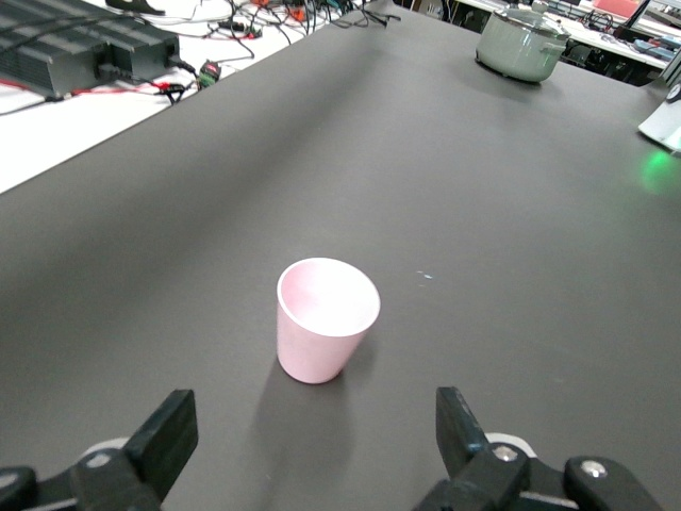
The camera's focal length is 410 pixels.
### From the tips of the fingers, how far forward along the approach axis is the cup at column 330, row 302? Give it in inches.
7.3

